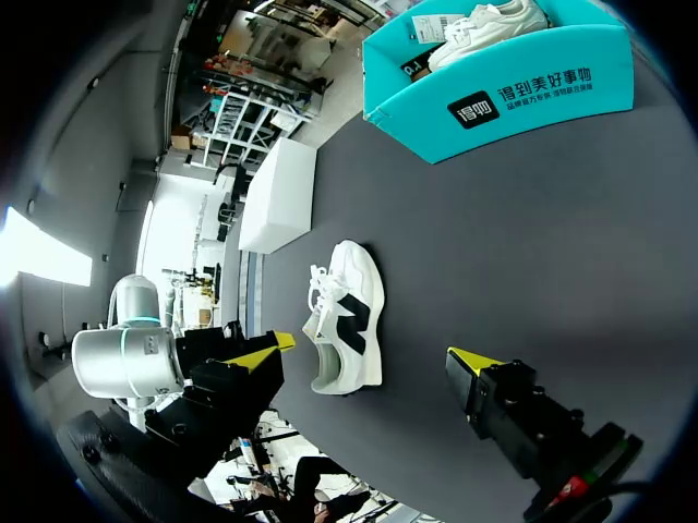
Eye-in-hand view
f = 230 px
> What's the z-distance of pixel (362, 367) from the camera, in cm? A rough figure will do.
37 cm
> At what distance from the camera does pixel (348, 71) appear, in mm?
2323 mm
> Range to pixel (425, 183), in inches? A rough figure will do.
14 in
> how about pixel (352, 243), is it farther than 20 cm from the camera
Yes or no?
Yes
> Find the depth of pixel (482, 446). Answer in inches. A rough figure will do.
9 in
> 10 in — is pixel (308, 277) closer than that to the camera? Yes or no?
No
